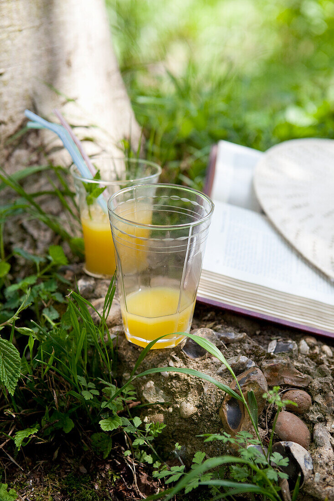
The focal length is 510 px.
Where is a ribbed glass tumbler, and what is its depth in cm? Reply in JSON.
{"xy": [158, 258], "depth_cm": 38.4}
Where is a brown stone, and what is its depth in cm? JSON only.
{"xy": [237, 407], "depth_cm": 38.6}
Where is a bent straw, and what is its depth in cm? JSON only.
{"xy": [66, 145], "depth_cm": 47.4}
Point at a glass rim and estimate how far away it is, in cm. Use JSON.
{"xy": [163, 226], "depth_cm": 35.1}
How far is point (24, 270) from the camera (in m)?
0.55
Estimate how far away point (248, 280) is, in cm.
47.3
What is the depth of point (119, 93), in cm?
66.7
